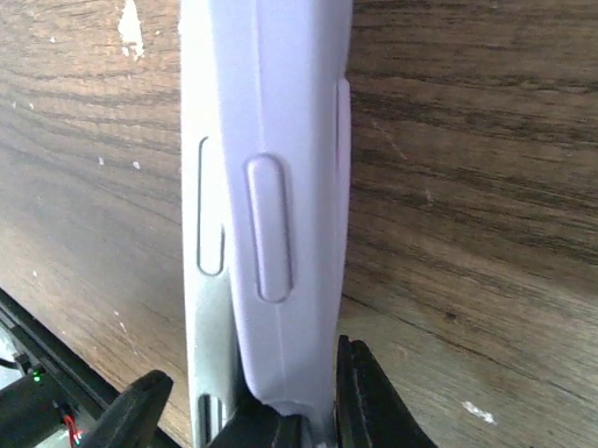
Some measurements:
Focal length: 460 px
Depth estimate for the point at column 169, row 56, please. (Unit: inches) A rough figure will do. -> about 6 inches
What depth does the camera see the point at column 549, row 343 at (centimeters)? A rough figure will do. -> about 10 centimeters
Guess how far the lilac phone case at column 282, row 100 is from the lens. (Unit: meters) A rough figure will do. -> about 0.05 meters
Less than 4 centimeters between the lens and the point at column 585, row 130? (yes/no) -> no
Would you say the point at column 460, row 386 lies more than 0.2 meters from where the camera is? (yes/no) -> no
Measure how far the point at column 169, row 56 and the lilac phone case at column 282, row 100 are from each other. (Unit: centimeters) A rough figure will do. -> about 12 centimeters
